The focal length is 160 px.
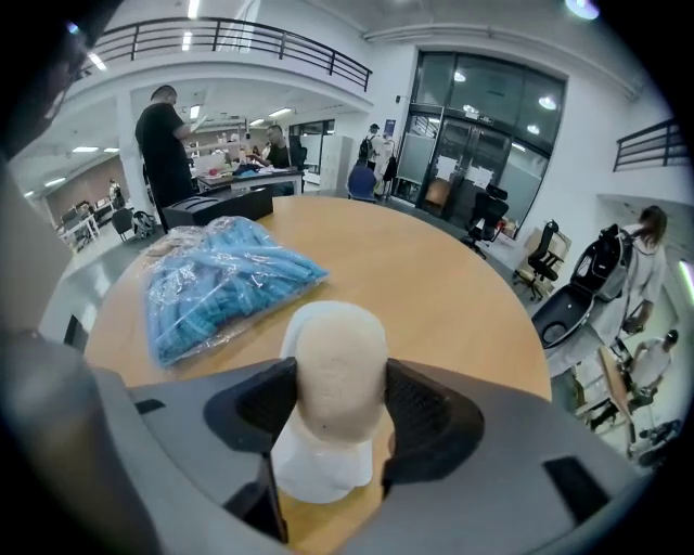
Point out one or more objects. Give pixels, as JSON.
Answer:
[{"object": "white dish", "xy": [318, 468]}]

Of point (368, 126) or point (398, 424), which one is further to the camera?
point (368, 126)

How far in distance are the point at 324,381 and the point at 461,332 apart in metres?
0.237

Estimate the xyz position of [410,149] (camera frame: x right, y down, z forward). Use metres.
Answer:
(1.529, -3.101, 3.184)

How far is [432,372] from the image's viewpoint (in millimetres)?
72

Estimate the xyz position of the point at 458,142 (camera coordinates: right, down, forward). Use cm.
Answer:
(235.1, -286.5, 245.7)

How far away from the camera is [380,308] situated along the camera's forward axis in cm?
24.1

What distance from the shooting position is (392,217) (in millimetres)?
543

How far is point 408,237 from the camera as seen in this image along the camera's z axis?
435 millimetres

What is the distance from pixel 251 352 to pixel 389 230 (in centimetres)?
43.7

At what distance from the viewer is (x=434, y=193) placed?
3.333 metres

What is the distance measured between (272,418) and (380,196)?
424.1cm

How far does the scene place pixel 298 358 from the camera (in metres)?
0.090

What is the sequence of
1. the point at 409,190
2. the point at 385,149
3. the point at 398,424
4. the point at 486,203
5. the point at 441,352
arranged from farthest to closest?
1. the point at 409,190
2. the point at 385,149
3. the point at 486,203
4. the point at 441,352
5. the point at 398,424

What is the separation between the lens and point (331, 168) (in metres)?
3.782

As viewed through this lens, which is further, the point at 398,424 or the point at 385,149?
the point at 385,149

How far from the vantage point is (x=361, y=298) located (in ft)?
0.826

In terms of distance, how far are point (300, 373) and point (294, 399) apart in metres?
0.019
